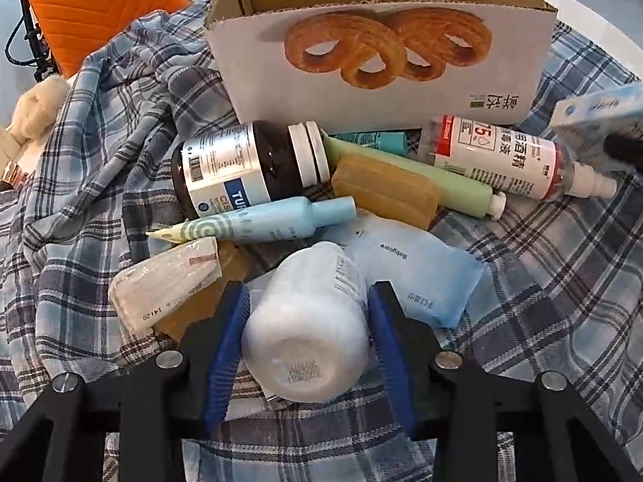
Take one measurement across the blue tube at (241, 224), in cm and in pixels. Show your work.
Real size ~ 11.3 cm
Opposite edges: (149, 236), (355, 210)
Size in pixels = sqrt((355 - 149)**2 + (236 - 210)**2) = 208 px
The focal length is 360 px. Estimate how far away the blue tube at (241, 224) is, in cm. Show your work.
Depth = focal length * real size / size in pixels = 360 * 11.3 / 208 = 19.6 cm
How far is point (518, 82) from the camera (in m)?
0.199
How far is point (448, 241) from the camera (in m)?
0.197
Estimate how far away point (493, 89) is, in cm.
20.5
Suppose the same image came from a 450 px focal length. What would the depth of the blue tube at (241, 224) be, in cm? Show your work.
Depth = focal length * real size / size in pixels = 450 * 11.3 / 208 = 24.4 cm
